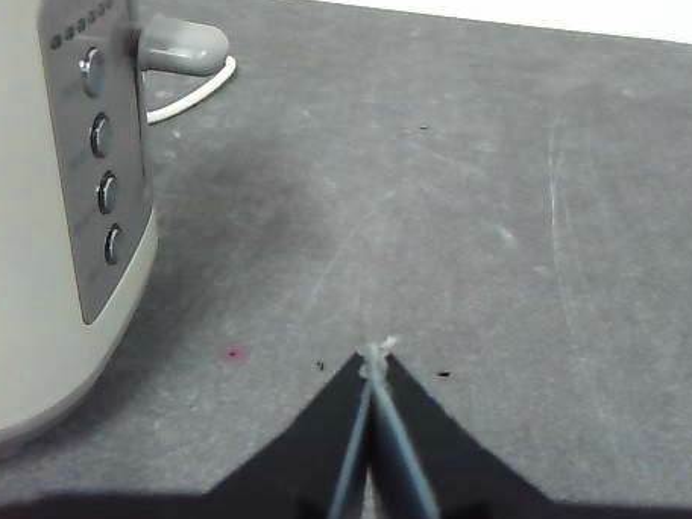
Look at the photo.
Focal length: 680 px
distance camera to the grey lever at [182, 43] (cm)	24.2
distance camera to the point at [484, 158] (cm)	45.4
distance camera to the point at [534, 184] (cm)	43.0
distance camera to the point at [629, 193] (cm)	43.2
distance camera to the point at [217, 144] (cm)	43.2
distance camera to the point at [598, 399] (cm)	28.6
